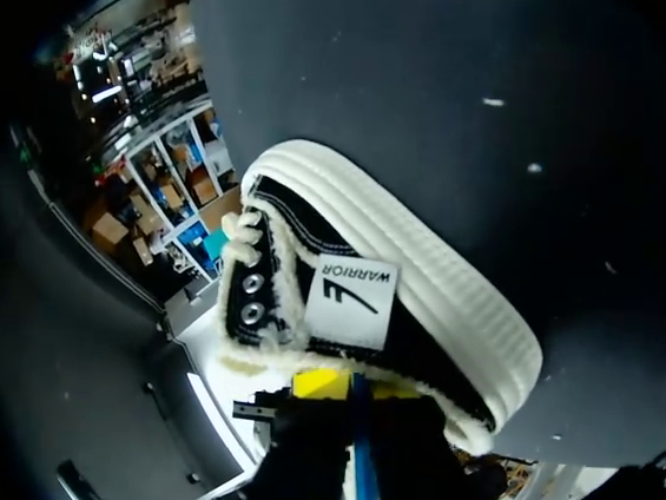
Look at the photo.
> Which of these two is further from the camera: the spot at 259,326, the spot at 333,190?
the spot at 333,190
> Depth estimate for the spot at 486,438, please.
around 6.6 centimeters
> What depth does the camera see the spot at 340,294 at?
around 9.8 centimeters
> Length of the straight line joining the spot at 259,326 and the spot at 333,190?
around 7.5 centimeters
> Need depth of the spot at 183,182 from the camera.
around 229.1 centimeters
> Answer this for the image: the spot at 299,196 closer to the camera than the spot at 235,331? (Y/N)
N
